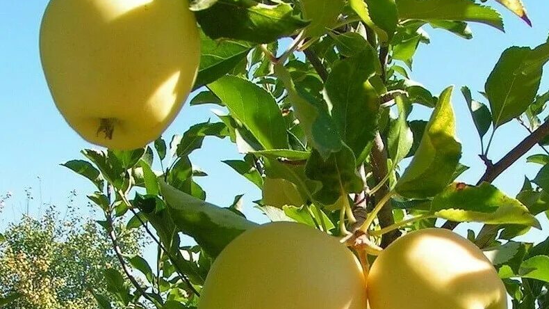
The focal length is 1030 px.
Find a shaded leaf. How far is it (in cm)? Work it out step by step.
Location: (433, 154)
Endpoints: (418, 197), (452, 88)
Apparent size = sqrt((452 - 418)^2 + (197 - 88)^2) = 114 px
Physical size: about 5.8 cm
Distance from the camera = focal length * physical size / apparent size = 1030 * 5.8 / 114 = 52.4 cm
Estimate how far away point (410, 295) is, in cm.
45.4
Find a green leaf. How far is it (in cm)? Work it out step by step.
Location: (354, 101)
Endpoints: (351, 56), (358, 163)
Apparent size = sqrt((358 - 351)^2 + (163 - 56)^2) = 107 px
Physical size: about 5.4 cm
Distance from the camera = focal length * physical size / apparent size = 1030 * 5.4 / 107 = 52.0 cm
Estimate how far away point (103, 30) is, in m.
0.420
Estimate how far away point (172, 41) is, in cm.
43.3
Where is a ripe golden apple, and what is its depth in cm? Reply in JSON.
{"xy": [119, 53], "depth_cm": 42.0}
